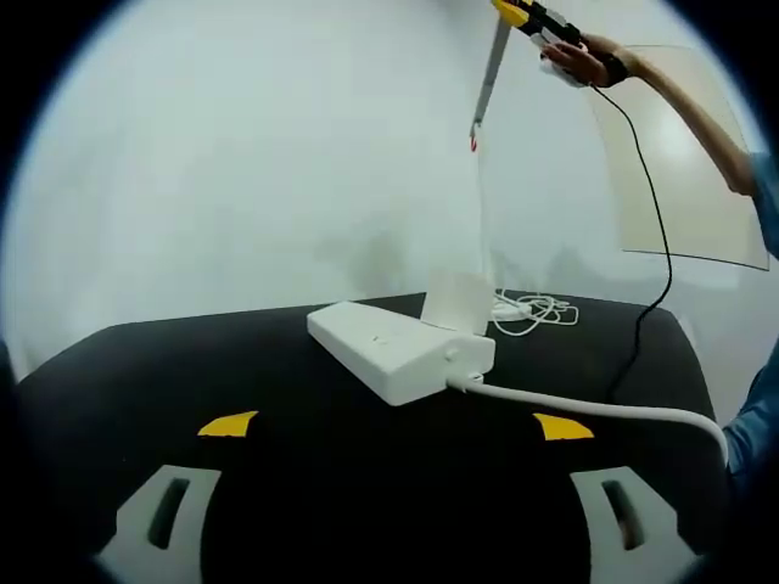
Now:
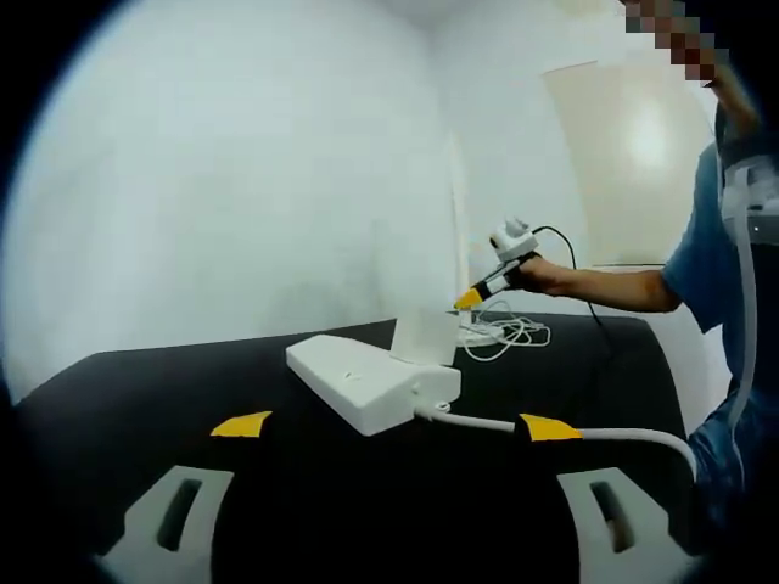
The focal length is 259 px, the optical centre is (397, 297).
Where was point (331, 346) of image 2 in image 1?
[356, 311]
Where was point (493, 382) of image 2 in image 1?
[525, 356]
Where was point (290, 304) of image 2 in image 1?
[312, 274]
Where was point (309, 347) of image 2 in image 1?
[333, 313]
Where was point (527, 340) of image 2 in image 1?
[556, 318]
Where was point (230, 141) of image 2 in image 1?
[252, 112]
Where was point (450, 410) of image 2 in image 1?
[484, 382]
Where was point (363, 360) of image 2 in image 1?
[391, 325]
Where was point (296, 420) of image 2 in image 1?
[316, 388]
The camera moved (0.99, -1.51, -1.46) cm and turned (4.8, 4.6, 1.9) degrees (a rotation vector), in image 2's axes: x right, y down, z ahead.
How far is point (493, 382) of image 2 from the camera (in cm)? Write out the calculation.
In image 1: (525, 356)
Lens distortion: too large to triangulate
Depth ≈ 24.9 cm
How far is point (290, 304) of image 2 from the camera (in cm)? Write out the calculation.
In image 1: (312, 274)
Lens distortion: small
Corrected for the turn = (312, 274) rotated by (-4.8, -4.6, -1.9) degrees = (288, 299)
Shift in y = 299 - 304 = -5 px, too small to triangulate
Depth ≈ 58.8 cm
